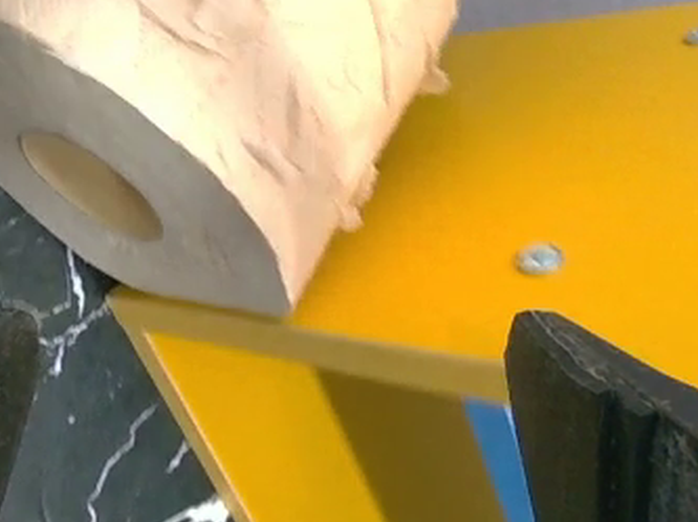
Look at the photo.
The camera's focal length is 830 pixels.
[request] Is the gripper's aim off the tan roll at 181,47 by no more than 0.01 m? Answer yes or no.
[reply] no
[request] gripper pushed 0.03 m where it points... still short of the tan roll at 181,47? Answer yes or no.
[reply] yes
